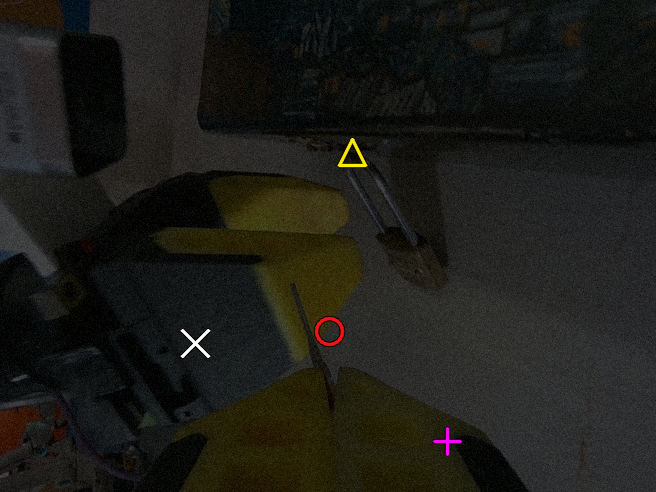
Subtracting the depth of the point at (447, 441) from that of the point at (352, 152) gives 93 mm.
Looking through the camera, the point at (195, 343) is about 117 mm away.
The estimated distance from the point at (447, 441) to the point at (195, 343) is 79 mm.
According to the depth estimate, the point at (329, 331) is 269 mm from the camera.
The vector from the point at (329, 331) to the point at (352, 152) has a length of 147 mm.
